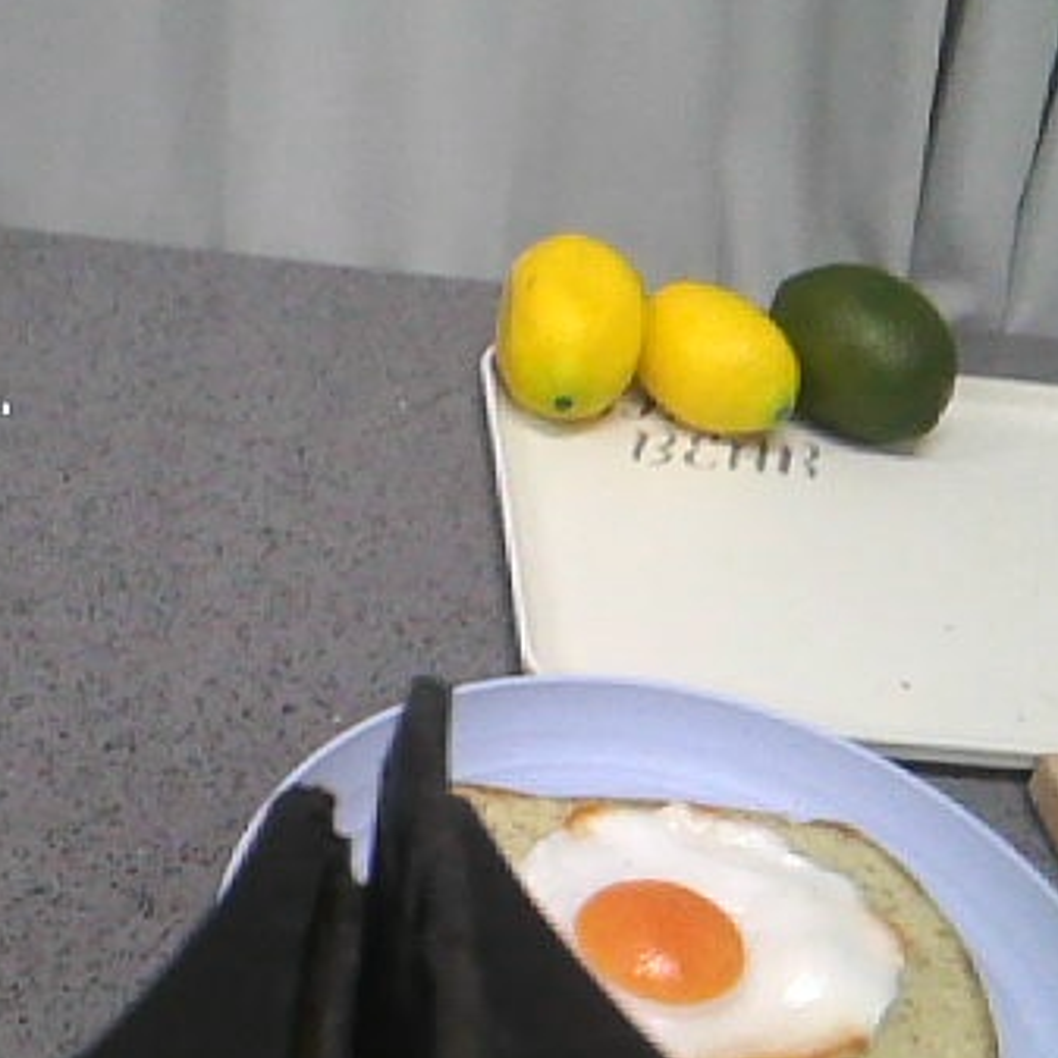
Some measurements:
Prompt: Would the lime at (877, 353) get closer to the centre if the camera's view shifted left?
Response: No.

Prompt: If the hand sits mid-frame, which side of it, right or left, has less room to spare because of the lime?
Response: Right.

